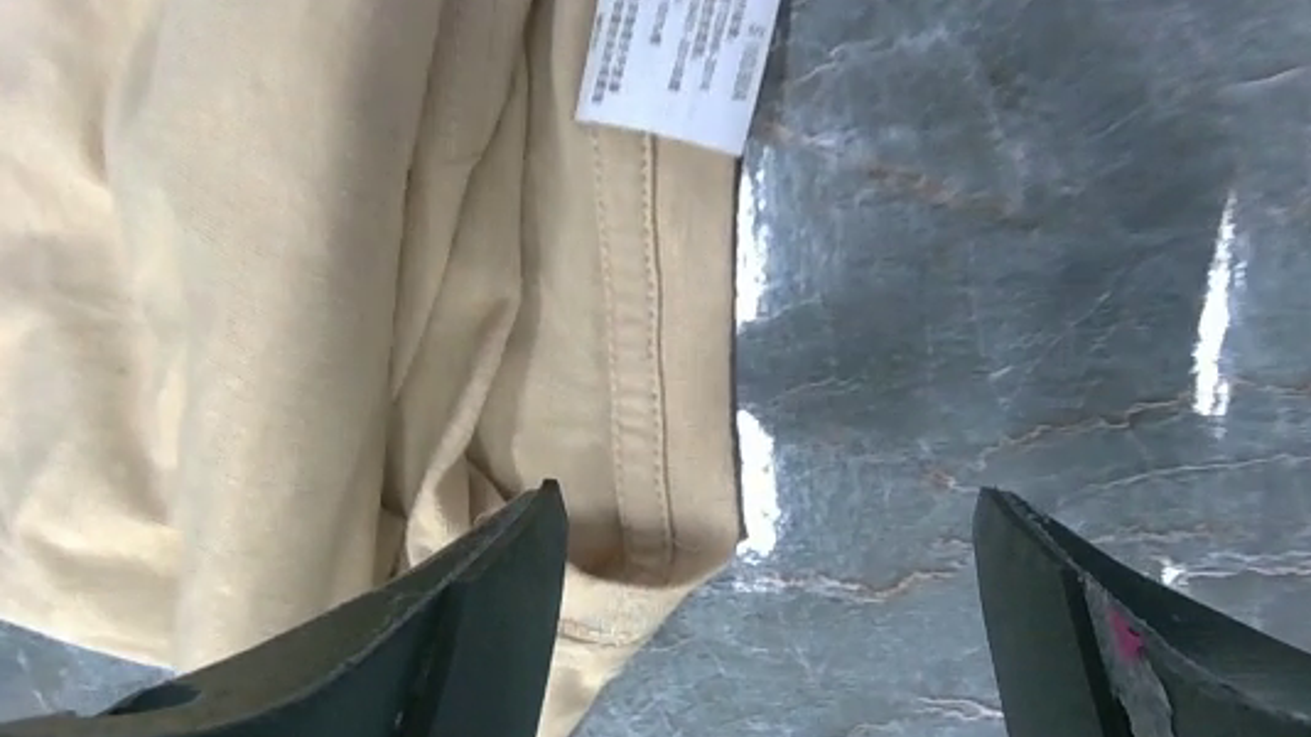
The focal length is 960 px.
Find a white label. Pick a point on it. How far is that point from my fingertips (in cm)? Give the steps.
Where the fingertips would meet: pixel (768, 512), depth ~ 14.9 cm
White label: pixel (681, 42), depth ~ 16.2 cm
Forward = object depth - fingertip depth = 16.2 - 14.9 = 1.3 cm
Right of the fingertips ~ -1.5 cm
Down from the fingertips ~ -7.7 cm
Total distance = sqrt(forward**2 + right**2 + down**2) = sqrt(1.3**2 + (-1.5)**2 + (-7.7)**2) = 8.0 cm
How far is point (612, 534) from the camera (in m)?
0.194
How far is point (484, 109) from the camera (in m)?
0.159
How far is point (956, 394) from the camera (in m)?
0.171
